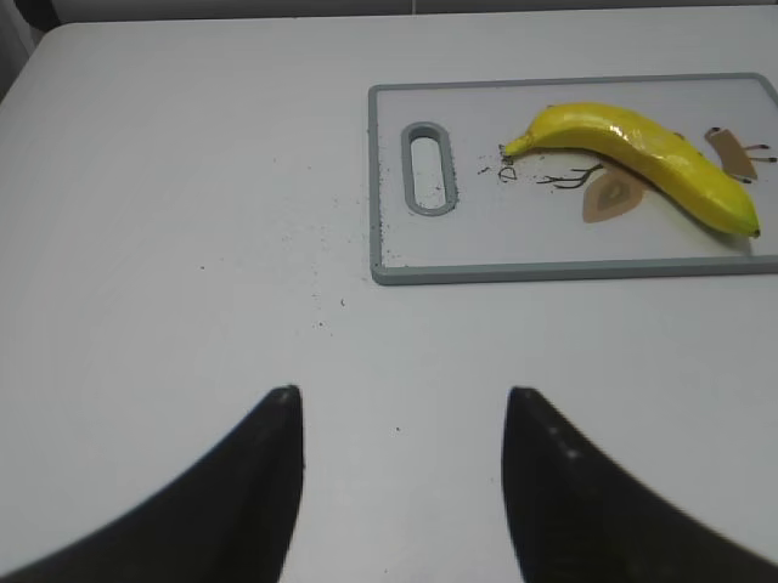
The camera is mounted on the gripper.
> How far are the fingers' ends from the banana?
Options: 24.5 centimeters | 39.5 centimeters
39.5 centimeters
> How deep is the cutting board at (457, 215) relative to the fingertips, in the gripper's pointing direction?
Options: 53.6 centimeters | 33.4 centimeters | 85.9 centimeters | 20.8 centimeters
33.4 centimeters
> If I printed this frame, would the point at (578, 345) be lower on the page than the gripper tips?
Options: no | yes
no
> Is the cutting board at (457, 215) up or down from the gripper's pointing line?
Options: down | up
down
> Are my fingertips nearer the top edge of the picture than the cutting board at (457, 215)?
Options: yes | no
no
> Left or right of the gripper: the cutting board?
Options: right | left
right
